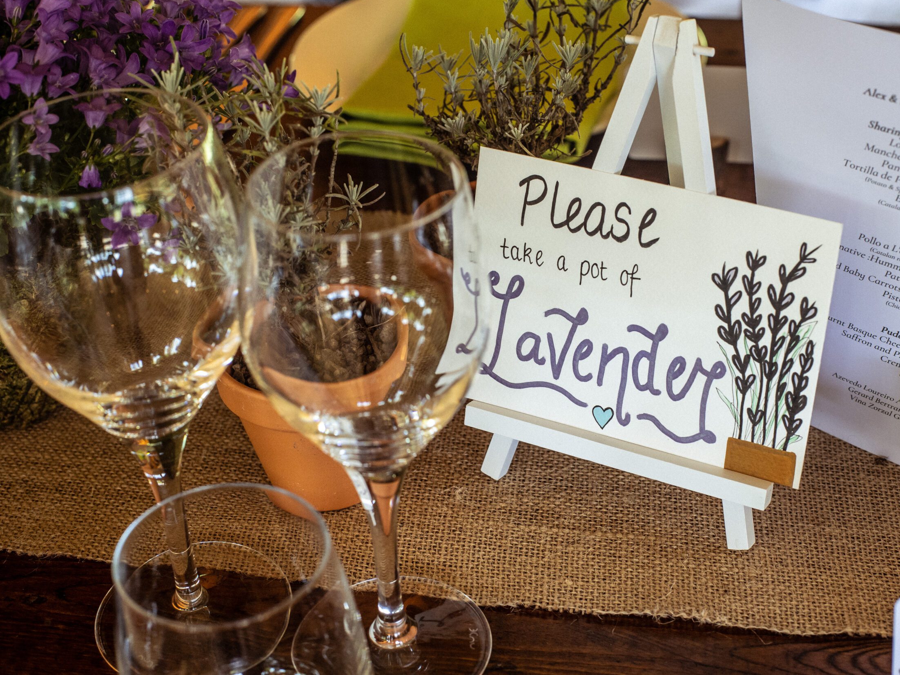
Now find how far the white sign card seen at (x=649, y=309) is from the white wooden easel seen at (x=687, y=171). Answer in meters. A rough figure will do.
~0.08 m
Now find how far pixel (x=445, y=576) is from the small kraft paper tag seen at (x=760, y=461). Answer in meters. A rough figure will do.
~0.18 m
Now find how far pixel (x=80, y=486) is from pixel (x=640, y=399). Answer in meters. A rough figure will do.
~0.33 m
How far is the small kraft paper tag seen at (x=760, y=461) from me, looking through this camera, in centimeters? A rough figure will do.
~76 cm
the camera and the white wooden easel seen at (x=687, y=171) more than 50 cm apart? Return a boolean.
true
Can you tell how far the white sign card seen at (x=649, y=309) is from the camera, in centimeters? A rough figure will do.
~77 cm
